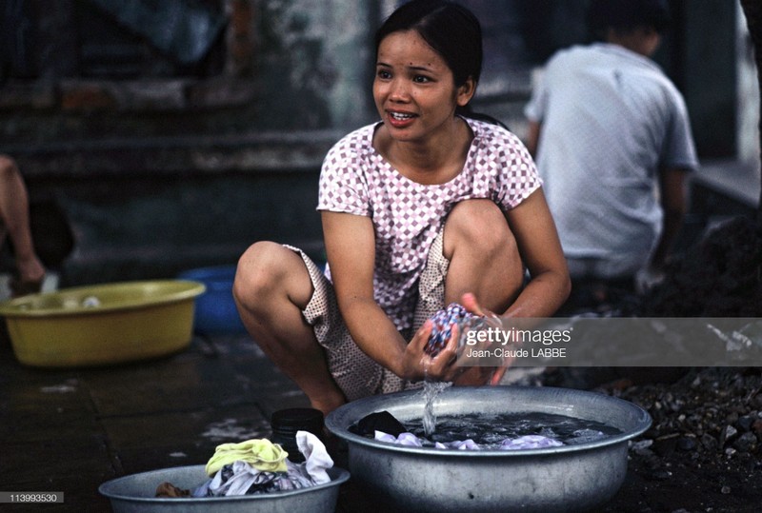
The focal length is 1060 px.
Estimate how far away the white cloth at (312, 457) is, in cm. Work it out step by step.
Edges: (307, 431), (325, 484)
Physical size ~ 11.9 cm
Size in the image = sqrt((325 - 307)**2 + (484 - 431)**2) = 56 px
Distance from the camera = focal length * physical size / size in the image = 1060 * 11.9 / 56 = 225.2 cm
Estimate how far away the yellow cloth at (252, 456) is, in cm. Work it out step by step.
Edges: (208, 460), (287, 455)
Physical size ~ 16.8 cm
Size in the image = sqrt((287 - 208)**2 + (460 - 455)**2) = 79 px
Distance from the camera = focal length * physical size / size in the image = 1060 * 16.8 / 79 = 225.4 cm
